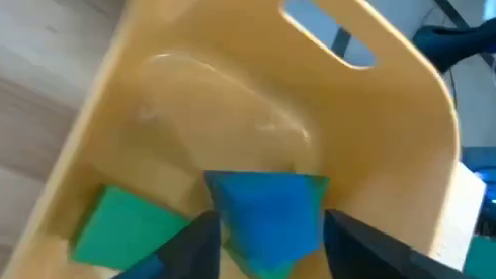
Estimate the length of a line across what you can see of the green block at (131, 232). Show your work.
Physical span ≈ 3.1 cm
Edges: (116, 268), (145, 200)
Span in pixels = √((145 − 116)² + (268 − 200)²) = 74 px
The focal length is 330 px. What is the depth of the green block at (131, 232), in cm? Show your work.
Distance from the camera = focal length × physical span ÷ span in pixels = 330 × 3.1 ÷ 74 = 13.8 cm
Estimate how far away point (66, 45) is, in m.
0.139
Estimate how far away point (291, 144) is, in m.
0.189
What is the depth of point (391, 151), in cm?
15.6
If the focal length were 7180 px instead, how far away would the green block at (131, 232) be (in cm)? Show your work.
Distance from the camera = focal length × physical span ÷ span in pixels = 7180 × 3.1 ÷ 74 = 300.8 cm
